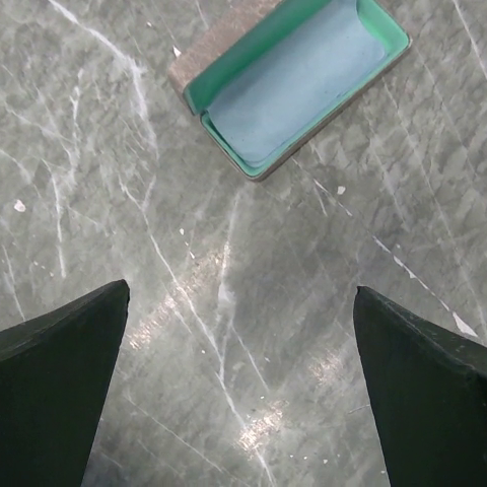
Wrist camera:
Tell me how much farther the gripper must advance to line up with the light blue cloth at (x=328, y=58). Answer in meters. 0.22 m
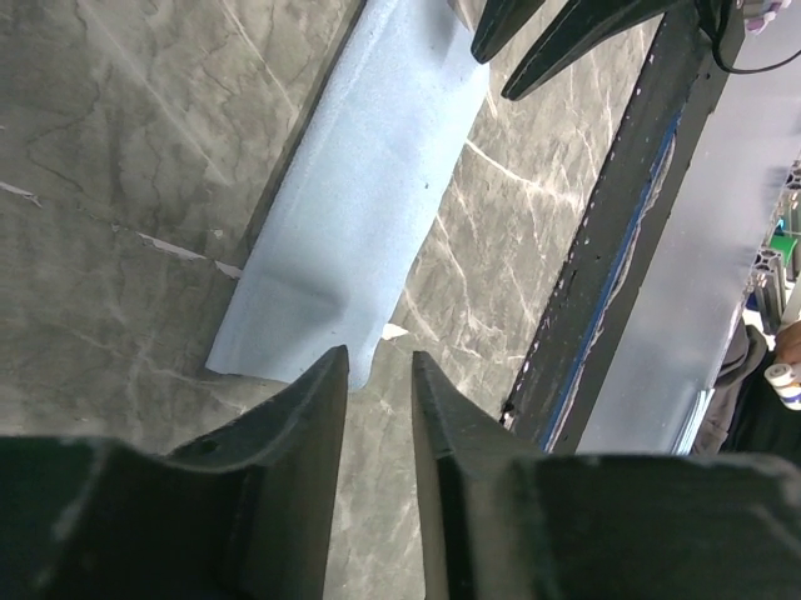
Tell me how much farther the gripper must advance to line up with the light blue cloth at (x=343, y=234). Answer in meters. 0.04 m
